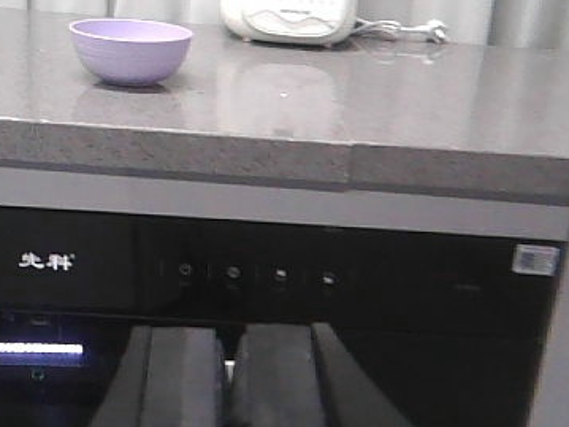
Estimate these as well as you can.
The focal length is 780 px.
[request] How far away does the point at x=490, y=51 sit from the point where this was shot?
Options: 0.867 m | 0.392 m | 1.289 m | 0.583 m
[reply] 1.289 m
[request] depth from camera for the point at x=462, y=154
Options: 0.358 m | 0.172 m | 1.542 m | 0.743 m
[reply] 0.743 m
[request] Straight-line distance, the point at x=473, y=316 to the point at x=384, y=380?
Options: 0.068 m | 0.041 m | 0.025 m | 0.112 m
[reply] 0.112 m
